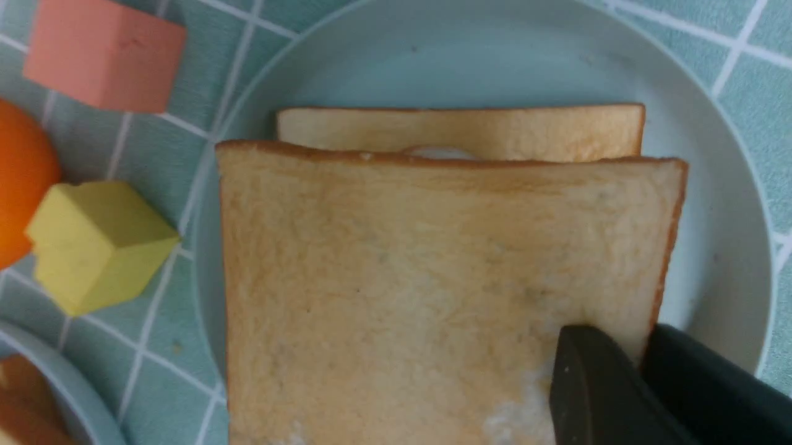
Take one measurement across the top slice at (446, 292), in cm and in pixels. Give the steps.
Physical span ≈ 8.9 cm
Edges: (226, 292), (662, 292)
Span in pixels = 662 − 226 = 436 px
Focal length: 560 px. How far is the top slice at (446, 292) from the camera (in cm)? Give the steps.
Distance from the camera = focal length × physical span / span in pixels = 560 × 8.9 / 436 = 11.4 cm
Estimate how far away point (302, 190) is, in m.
0.113
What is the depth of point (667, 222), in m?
0.102
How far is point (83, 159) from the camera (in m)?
0.257
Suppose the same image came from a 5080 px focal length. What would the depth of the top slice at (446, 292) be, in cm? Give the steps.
Distance from the camera = focal length × physical span / span in pixels = 5080 × 8.9 / 436 = 103.7 cm
